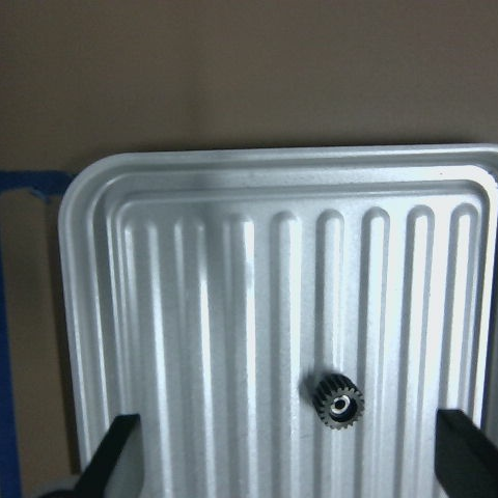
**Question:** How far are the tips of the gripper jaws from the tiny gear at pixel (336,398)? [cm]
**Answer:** It's 6.6 cm.

